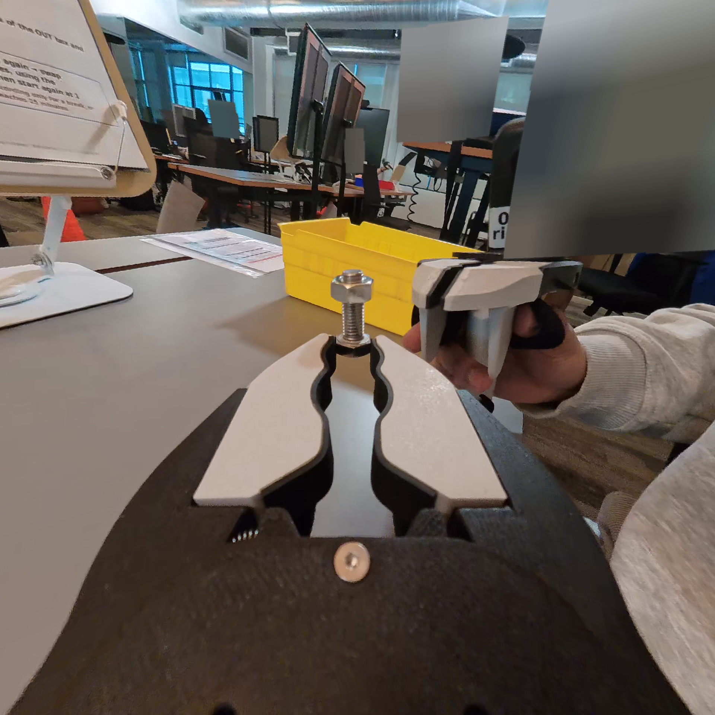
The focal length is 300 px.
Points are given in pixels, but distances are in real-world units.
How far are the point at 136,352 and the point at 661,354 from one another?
473mm

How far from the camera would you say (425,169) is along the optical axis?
1735 mm

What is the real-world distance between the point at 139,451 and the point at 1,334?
22.4 centimetres

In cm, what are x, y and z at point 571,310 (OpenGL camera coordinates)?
(208.0, 45.5, -292.1)

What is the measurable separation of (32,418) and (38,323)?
15.9cm

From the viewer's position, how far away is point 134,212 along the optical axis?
13.438 feet

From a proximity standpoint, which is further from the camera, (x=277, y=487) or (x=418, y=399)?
(x=418, y=399)

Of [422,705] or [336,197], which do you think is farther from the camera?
[336,197]

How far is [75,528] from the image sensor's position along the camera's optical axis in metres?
0.160

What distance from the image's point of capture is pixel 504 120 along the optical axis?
1.313 meters

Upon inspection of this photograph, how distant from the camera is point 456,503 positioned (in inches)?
2.48

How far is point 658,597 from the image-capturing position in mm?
157

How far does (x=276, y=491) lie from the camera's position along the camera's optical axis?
0.065 metres

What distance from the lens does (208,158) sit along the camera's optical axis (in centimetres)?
319.6

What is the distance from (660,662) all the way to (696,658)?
0.015 metres

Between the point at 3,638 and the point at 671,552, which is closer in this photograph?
the point at 3,638

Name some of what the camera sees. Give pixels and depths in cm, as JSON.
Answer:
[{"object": "document stand", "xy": [58, 116], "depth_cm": 28.5}, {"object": "hex nut", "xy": [352, 288], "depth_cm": 11.7}, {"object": "laminated sheet", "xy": [224, 247], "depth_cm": 64.7}, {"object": "grey table", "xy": [116, 367], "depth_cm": 27.2}, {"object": "yellow bin", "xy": [321, 263], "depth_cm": 41.0}, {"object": "steel bolt", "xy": [352, 315], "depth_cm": 12.6}]

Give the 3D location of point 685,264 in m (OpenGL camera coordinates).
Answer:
(1.834, 0.518, -1.680)
